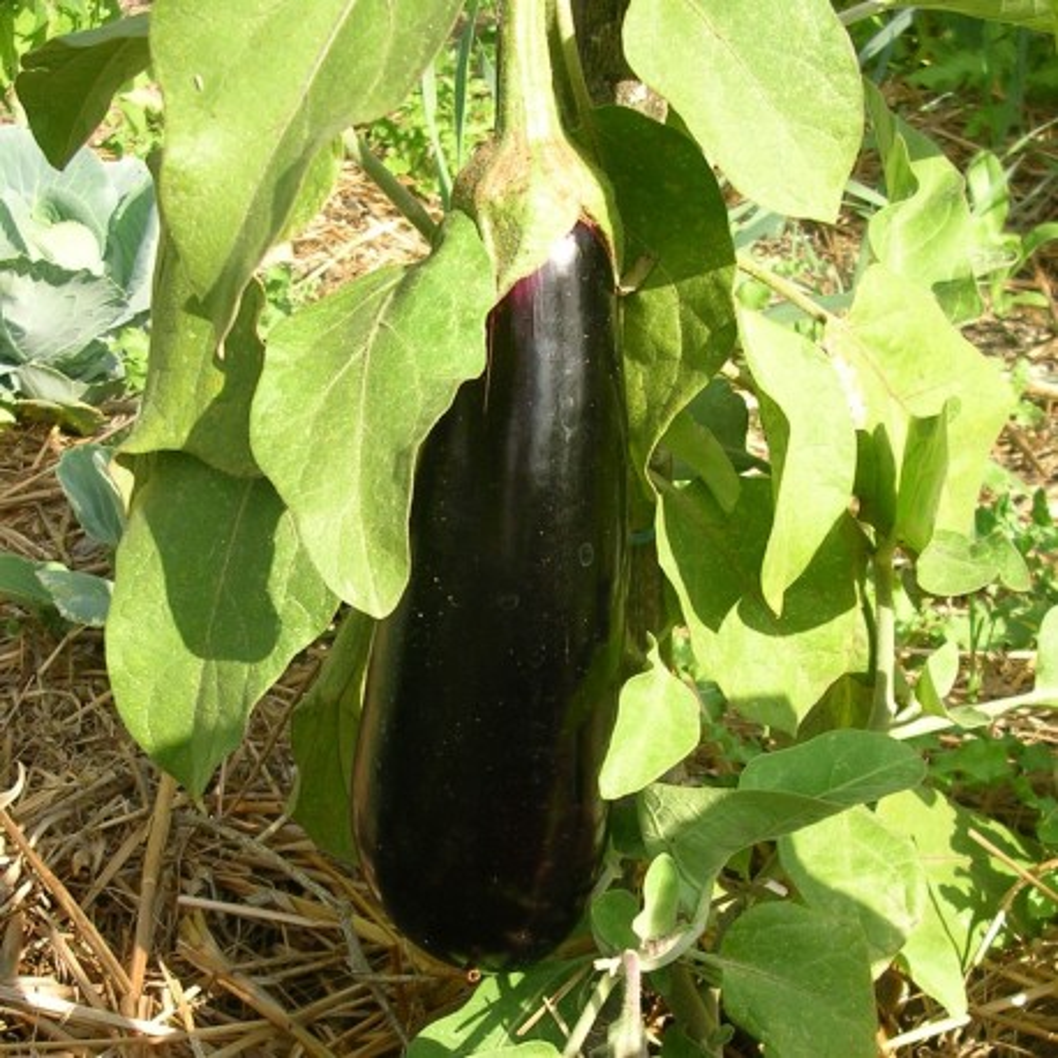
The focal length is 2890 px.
The estimated depth of the plant stem near (883, 638) from the camera is 92.5 centimeters.
The estimated distance from the plant stem near (883, 638) to the green leaf near (370, 407) is 25.8 centimeters.
The green leaf near (370, 407) has a depth from the camera of 72.8 centimeters.
The photo places the eggplant near (504, 638) at a depth of 83.6 centimeters.
